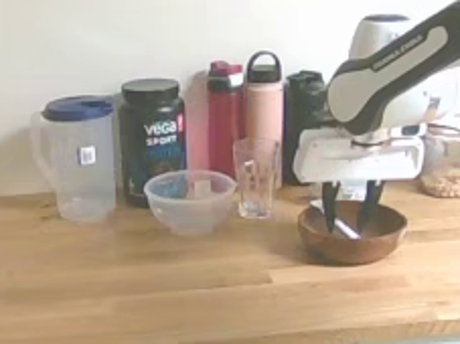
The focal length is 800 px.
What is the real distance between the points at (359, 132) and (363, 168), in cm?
18.9
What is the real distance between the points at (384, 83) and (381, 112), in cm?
4.3
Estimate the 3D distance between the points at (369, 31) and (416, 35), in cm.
17.7
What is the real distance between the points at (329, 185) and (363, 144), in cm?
8.5
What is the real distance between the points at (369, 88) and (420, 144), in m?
0.251
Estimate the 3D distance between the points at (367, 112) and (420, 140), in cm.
23.1
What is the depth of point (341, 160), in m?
1.215
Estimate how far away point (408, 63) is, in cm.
95.3
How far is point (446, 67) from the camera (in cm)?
92.8
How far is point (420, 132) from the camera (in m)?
1.194
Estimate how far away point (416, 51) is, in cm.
94.1
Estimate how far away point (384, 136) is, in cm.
117.7
